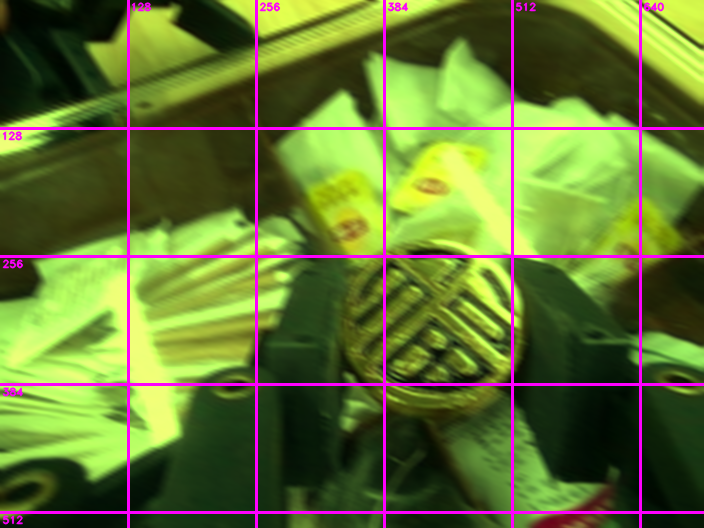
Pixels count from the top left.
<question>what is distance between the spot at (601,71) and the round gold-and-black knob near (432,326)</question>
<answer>about 5.8 inches</answer>
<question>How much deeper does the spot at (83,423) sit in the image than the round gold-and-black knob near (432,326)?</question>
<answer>about 1.7 inches</answer>
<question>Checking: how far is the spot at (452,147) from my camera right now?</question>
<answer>about 7.0 inches</answer>
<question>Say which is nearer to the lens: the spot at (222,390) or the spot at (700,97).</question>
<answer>the spot at (222,390)</answer>
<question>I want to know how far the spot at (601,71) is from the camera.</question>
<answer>about 7.2 inches</answer>
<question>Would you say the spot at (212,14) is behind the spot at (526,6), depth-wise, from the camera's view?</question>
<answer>yes</answer>
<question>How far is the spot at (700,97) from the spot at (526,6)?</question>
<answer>about 3.0 inches</answer>
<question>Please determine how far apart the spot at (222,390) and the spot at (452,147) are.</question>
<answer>about 5.3 inches</answer>
